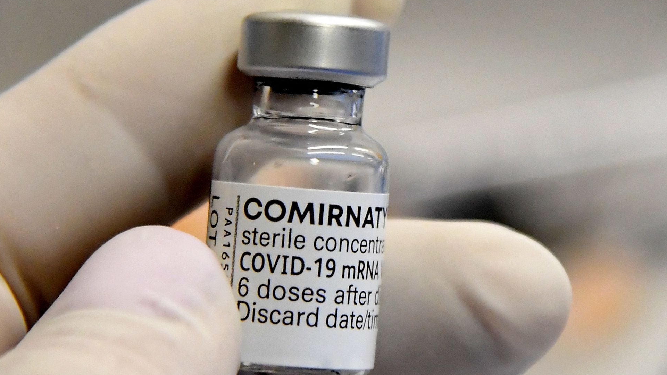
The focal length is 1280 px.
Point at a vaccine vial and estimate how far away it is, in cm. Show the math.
Pixel: (305, 197)
Endpoints: (302, 371), (308, 15)
Size in the image = √((308 - 302)² + (371 - 15)²) = 356 px
Physical size ≈ 3.2 cm
Distance = focal length · physical size / size in the image = 1280 · 3.2 / 356 = 11.5 cm
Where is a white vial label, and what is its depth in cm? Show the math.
Pixel: (300, 272)
Endpoints: (257, 184), (350, 368)
Size in the image = √((350 - 257)² + (368 - 184)²) = 206 px
Physical size ≈ 1.8 cm
Distance = focal length · physical size / size in the image = 1280 · 1.8 / 206 = 11.2 cm
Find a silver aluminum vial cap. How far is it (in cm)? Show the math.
Pixel: (314, 48)
Endpoints: (241, 42), (387, 52)
Size in the image = √((387 - 241)² + (52 - 42)²) = 146 px
Physical size ≈ 1.3 cm
Distance = focal length · physical size / size in the image = 1280 · 1.3 / 146 = 11.4 cm
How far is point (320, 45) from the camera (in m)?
0.116
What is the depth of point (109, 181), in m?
0.135
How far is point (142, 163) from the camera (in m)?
0.137
